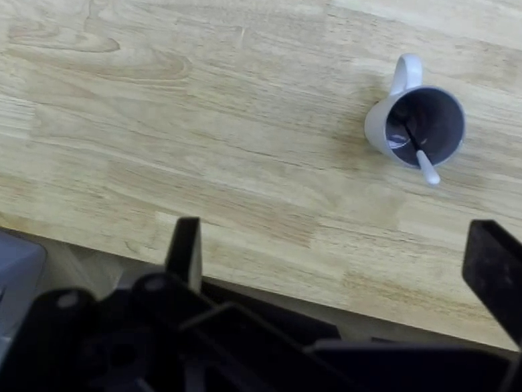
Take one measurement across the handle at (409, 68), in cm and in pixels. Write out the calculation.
Real size: about 4.1 cm
Endpoints: (405, 90), (412, 54)
Size in the image = sqrt((412 - 405)^2 + (90 - 54)^2) = 37 px
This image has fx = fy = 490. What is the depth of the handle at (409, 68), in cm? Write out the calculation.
Depth = focal length * real size / size in the image = 490 * 4.1 / 37 = 54.3 cm
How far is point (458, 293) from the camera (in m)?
0.651
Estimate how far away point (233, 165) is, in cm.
63.8
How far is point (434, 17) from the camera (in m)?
0.606
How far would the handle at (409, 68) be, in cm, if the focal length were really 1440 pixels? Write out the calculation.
Depth = focal length * real size / size in the image = 1440 * 4.1 / 37 = 159.6 cm
